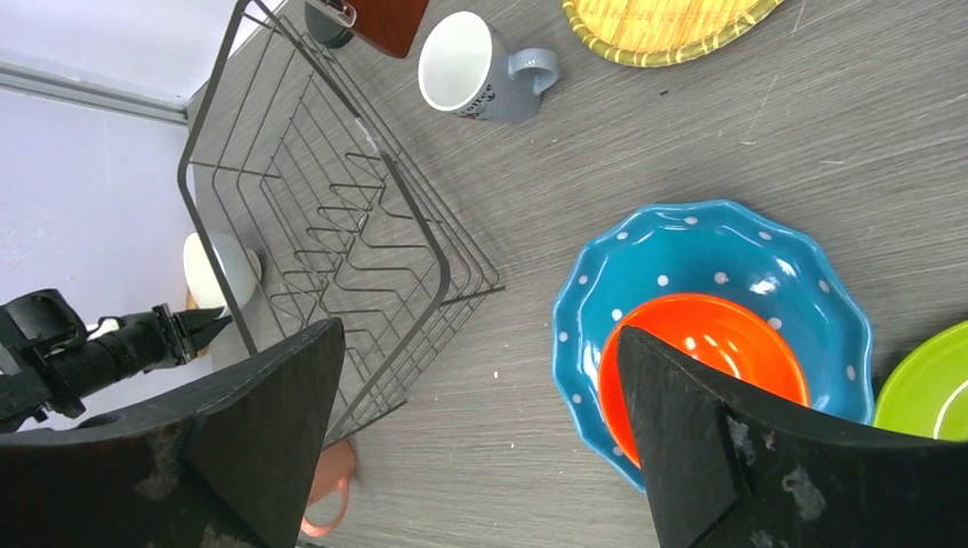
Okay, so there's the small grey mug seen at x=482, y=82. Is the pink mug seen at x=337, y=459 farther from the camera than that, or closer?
farther
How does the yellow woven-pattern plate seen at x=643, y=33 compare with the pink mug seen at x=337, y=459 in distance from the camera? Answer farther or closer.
closer
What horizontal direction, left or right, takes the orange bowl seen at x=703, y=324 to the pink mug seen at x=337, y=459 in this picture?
left
